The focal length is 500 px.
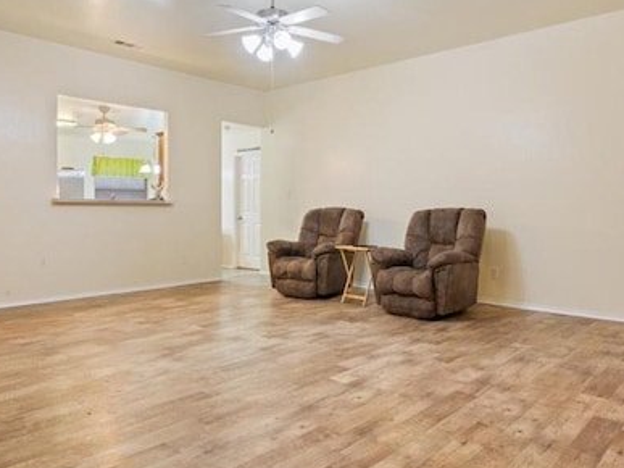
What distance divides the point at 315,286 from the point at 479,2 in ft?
10.8

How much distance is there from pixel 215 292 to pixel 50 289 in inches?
70.9

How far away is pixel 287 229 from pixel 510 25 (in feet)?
13.3

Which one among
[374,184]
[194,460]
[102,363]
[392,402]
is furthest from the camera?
[374,184]

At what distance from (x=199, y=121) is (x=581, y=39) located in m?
4.67

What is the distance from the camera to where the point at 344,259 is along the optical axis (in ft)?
19.1

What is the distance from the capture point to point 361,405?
2676 millimetres

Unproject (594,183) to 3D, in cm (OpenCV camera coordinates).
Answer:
(266, -48, 466)

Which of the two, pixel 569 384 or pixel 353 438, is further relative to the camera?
pixel 569 384

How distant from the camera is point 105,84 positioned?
584 centimetres

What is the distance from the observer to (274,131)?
24.8 feet

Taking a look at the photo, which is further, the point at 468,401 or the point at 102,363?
the point at 102,363

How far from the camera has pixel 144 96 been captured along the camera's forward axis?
6.20 m

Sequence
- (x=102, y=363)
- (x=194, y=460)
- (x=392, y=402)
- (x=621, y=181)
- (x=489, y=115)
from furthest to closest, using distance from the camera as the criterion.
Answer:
(x=489, y=115) > (x=621, y=181) > (x=102, y=363) > (x=392, y=402) > (x=194, y=460)

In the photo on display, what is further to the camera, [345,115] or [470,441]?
[345,115]

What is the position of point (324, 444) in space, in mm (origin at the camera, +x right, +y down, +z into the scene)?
(57, 924, 2250)

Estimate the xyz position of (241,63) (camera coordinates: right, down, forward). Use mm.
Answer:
(-886, -2129, 6122)

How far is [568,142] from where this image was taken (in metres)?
4.80

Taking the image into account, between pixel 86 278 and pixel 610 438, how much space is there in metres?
5.32

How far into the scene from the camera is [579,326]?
4.40m

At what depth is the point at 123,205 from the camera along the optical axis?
20.0 feet

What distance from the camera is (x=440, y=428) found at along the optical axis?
7.89 ft

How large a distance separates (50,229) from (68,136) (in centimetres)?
456
